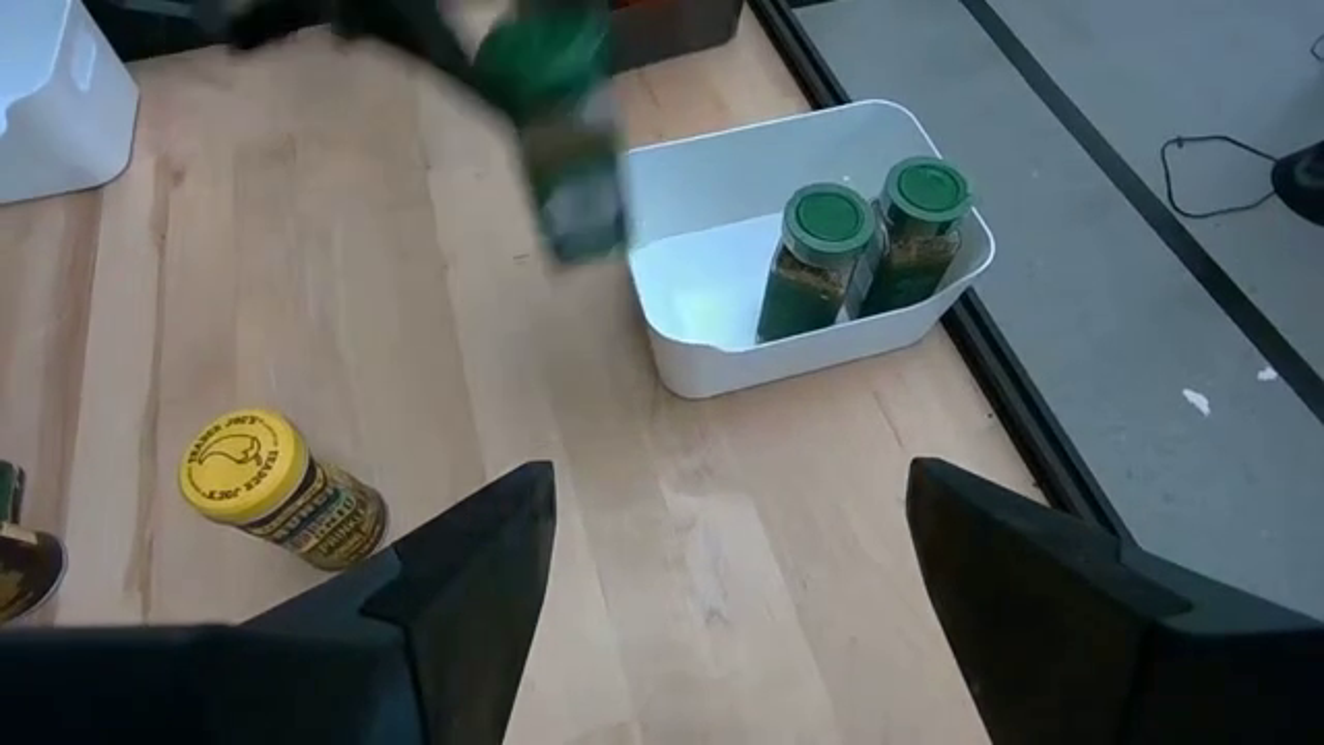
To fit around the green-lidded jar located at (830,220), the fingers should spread 4.0 cm.
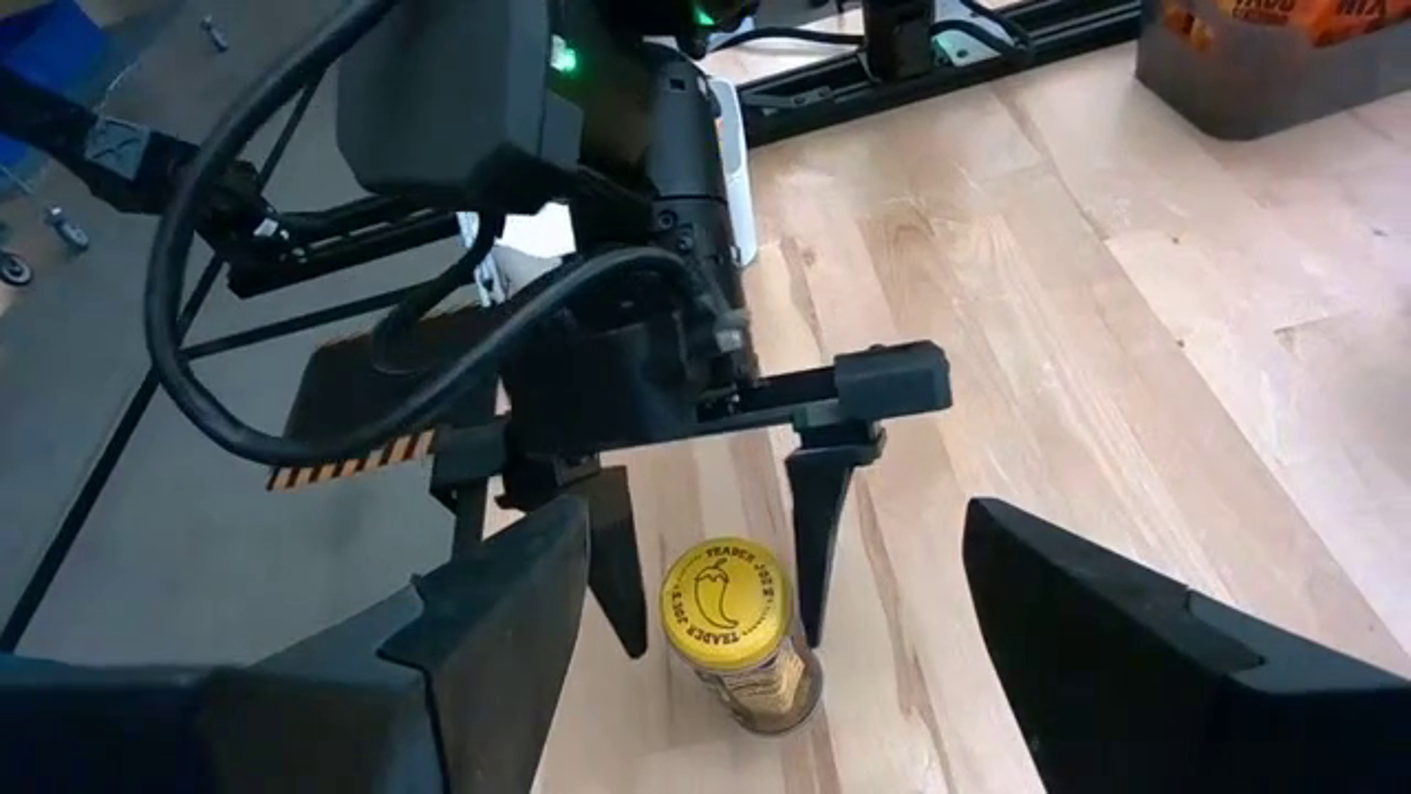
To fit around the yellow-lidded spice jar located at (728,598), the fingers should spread 4.1 cm.
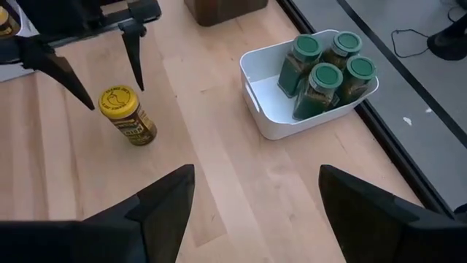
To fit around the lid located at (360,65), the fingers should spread 4.1 cm.
